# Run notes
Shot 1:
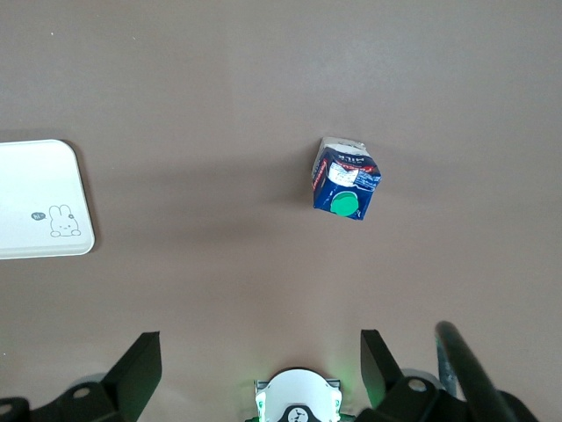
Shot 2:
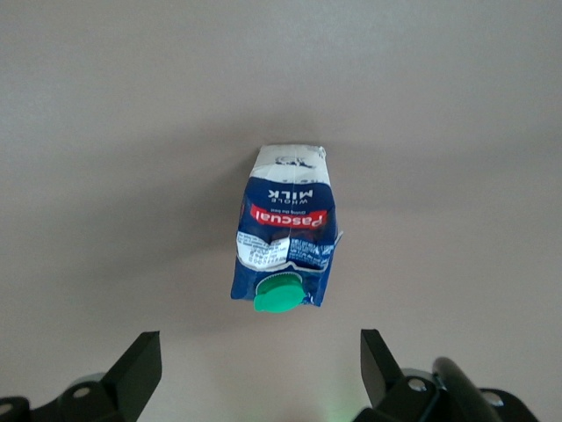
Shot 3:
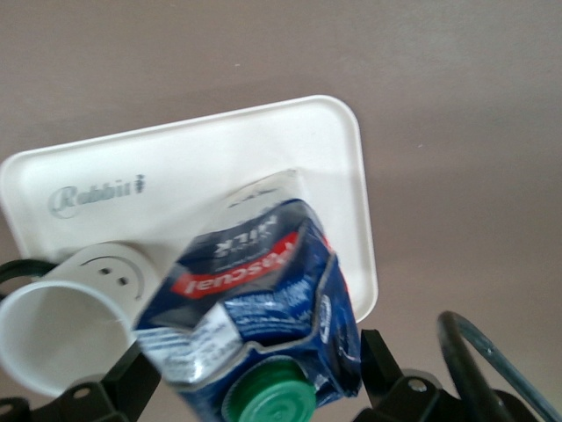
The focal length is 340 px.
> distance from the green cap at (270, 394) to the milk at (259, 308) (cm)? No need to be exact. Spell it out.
three centimetres
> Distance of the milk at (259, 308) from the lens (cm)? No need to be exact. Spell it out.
eleven centimetres
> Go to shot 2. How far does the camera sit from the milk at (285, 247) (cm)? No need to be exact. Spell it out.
twenty-one centimetres
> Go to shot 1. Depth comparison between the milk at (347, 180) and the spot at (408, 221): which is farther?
the spot at (408, 221)
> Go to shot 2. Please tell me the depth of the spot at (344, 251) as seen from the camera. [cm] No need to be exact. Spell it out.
forty-four centimetres
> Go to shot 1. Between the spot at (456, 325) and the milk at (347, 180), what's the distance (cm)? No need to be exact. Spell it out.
forty-eight centimetres
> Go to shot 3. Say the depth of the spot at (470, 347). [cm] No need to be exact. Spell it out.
thirty-seven centimetres
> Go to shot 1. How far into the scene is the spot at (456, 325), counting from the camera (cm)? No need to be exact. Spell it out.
sixty-nine centimetres
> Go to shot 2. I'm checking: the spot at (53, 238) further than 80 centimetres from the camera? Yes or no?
no
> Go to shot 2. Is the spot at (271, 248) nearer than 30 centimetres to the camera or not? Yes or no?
yes
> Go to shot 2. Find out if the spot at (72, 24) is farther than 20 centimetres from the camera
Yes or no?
yes
